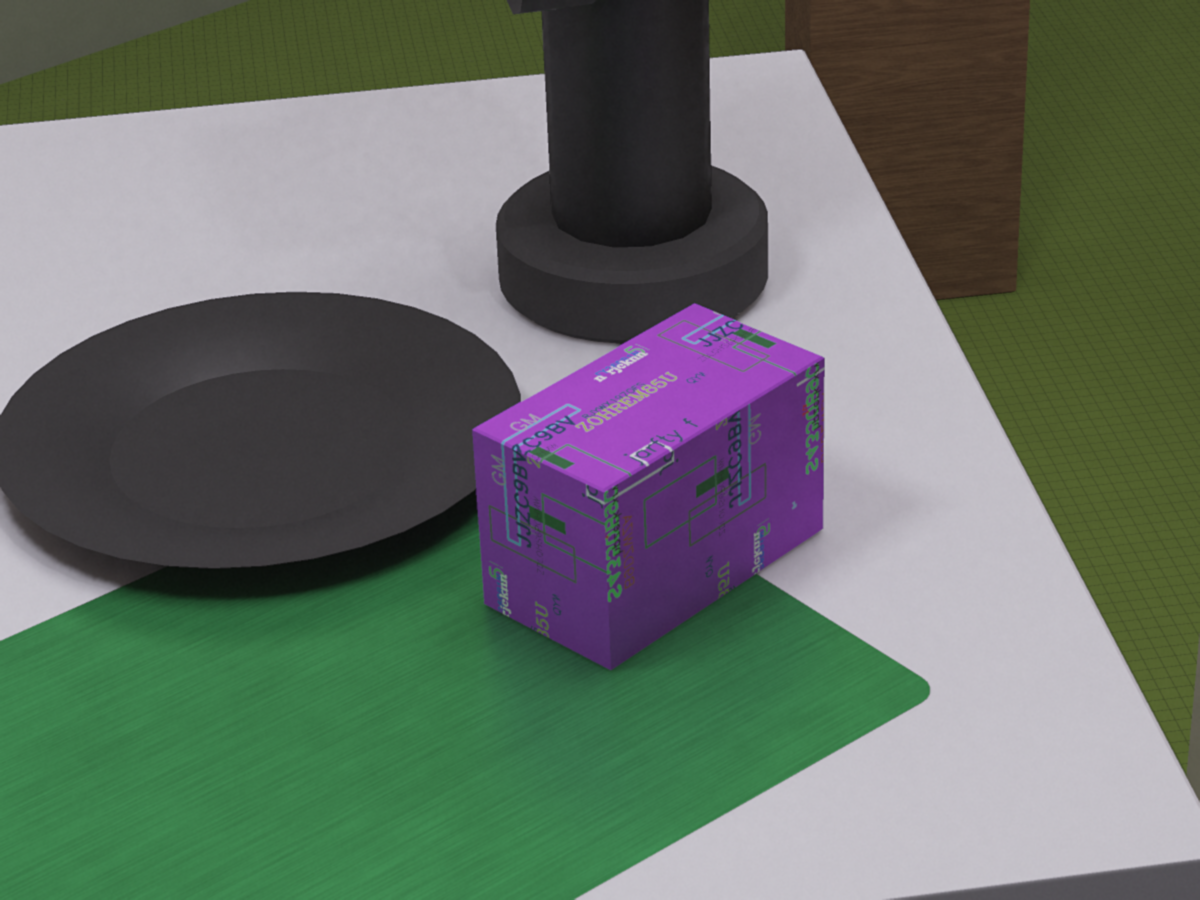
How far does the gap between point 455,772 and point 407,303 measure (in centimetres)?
33.4

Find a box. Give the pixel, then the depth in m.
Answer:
[650,482], 0.995 m

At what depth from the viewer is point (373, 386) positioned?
118.5cm

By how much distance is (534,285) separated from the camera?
1218 millimetres

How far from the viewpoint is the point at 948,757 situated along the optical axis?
0.970 meters

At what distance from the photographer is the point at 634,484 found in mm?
989

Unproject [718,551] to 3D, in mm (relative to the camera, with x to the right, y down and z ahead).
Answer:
(43, 37, 1041)

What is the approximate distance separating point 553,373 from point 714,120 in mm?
253

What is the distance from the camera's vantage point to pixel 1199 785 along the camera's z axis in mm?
1758

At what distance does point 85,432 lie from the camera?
1.154 metres

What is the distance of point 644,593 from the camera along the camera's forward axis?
1016mm

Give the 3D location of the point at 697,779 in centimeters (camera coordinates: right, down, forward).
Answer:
(3.3, 11.1, 96.4)

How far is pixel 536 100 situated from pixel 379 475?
14.11 inches

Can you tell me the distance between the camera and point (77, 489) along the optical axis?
111.3cm

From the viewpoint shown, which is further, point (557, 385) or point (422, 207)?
point (422, 207)

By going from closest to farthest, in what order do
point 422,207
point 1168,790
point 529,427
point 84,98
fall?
point 1168,790, point 529,427, point 422,207, point 84,98

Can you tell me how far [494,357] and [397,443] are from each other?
6.0 cm

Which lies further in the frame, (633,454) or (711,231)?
(711,231)
